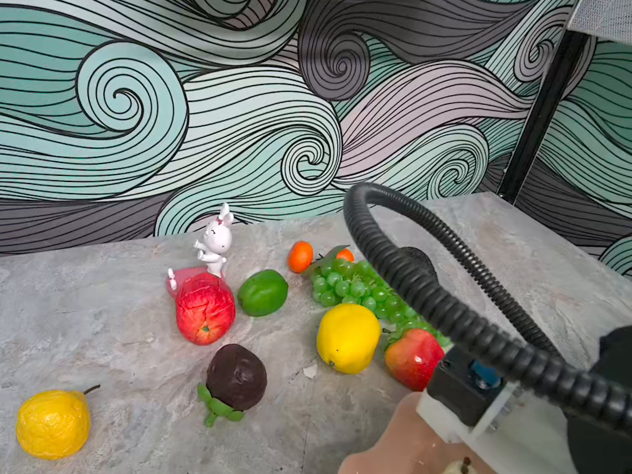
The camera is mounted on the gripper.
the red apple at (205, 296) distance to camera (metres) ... 0.41
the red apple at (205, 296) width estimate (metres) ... 0.06
